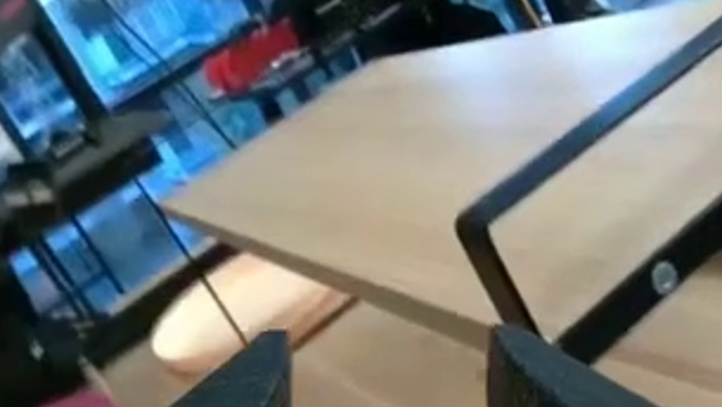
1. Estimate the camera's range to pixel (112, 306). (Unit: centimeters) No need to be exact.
83 centimeters
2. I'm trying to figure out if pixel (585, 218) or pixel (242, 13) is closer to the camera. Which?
pixel (585, 218)
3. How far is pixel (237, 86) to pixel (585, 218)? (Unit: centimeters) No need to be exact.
273 centimeters
